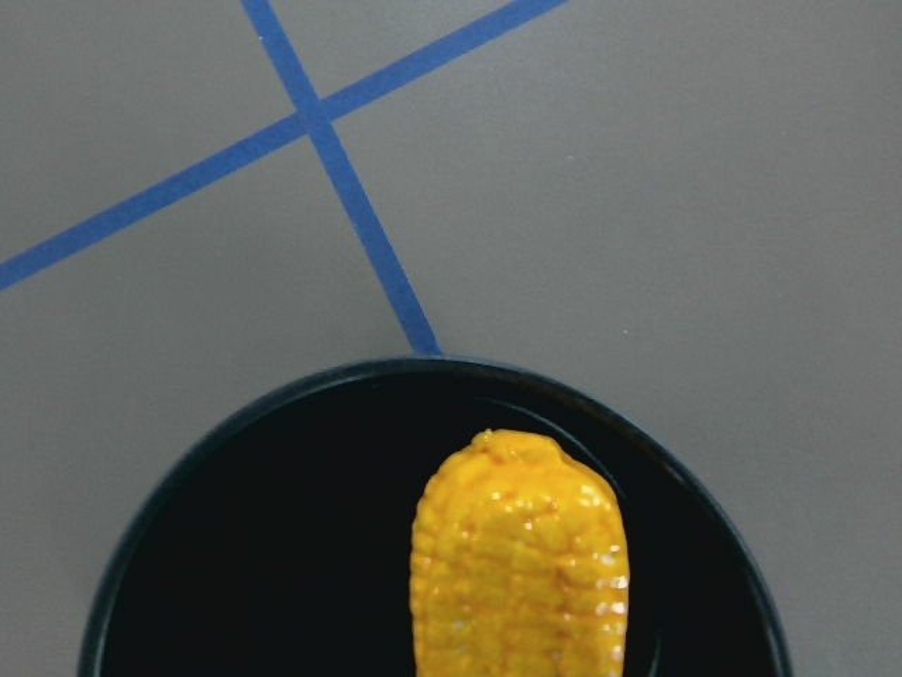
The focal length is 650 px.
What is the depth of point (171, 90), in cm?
26.1
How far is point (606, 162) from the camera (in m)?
0.248
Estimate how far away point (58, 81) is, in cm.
26.4
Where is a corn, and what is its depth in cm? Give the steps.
Pixel: (520, 566)
Edges: (410, 553), (627, 553)
Apparent size = 627 − 410 = 217 px
Physical size ≈ 5.4 cm
Distance = focal length × physical size / apparent size = 650 × 5.4 / 217 = 16.2 cm
